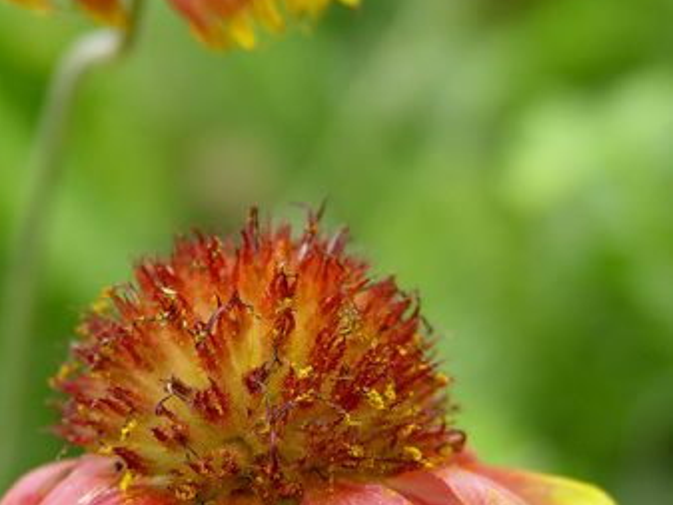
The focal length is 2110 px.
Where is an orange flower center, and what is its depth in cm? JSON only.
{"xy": [258, 370], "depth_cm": 13.4}
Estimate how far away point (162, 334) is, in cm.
13.8
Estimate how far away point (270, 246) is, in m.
0.141
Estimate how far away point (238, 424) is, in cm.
13.4
